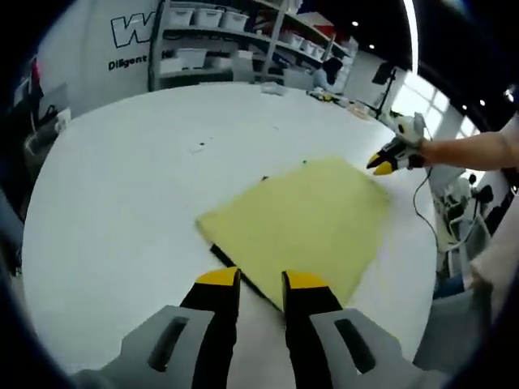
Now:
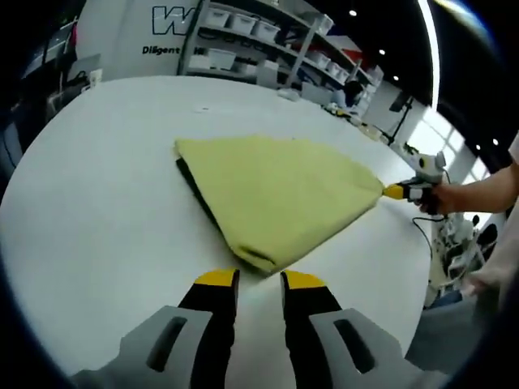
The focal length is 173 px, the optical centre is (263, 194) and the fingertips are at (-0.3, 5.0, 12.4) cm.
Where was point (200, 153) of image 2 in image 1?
[223, 223]
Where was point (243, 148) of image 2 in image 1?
[258, 202]
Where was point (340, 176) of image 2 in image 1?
[344, 185]
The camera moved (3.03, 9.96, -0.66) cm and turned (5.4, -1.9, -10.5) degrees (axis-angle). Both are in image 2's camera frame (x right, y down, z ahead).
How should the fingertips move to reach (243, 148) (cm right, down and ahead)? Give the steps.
In image 1: (258, 202)
Lens distortion: small
With the camera's turn undone = (258, 202) rotated by (-5.4, 1.9, 10.5) degrees = (261, 218)
Shift in y = 218 - 148 = 70 px
Pixels from centre = 218 - 194 = 24 px
Depth = (focal length * move down - pixels from centre * move ahead) / shift = (173 * 9.96 - 24 * (-0.66)) / 70 = (1723.08 - (-15.84)) / 70 = 1738.92 / 70 = 24.8 cm
Right of the camera ≈ -2.9 cm
Down from the camera ≈ -6.8 cm
From the fingertips = (right, down, depth) - fingertips = (-2.9, -6.8, 24.8) - (-0.3, 5.0, 12.4) = (-2.6, -11.8, 12.4) cm
Between the fingers? no
